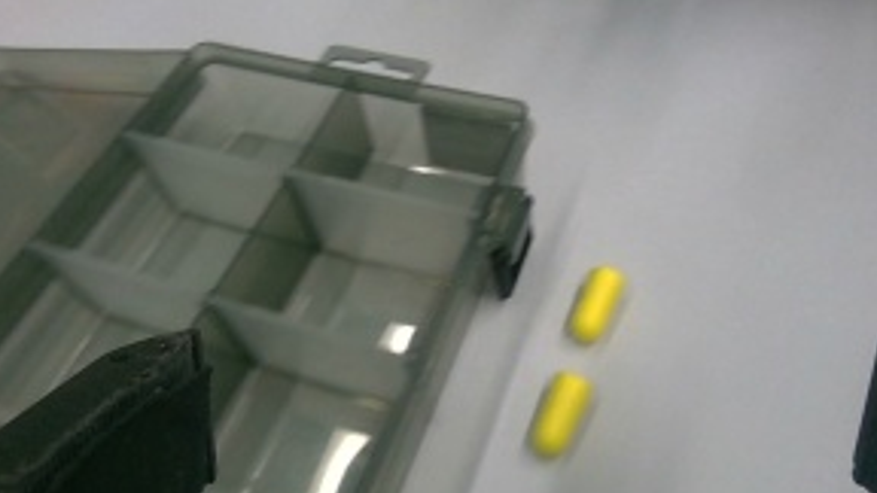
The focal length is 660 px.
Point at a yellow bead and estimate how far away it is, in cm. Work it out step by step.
Location: (567, 394)
Edges: (539, 454), (579, 375)
Span in the image = √((579 − 539)² + (454 − 375)²) = 89 px
Physical span ≈ 2.6 cm
Depth = focal length × physical span ÷ span in the image = 660 × 2.6 ÷ 89 = 19.3 cm
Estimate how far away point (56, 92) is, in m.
0.289
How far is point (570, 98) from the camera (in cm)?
27.8
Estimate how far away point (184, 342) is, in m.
0.079
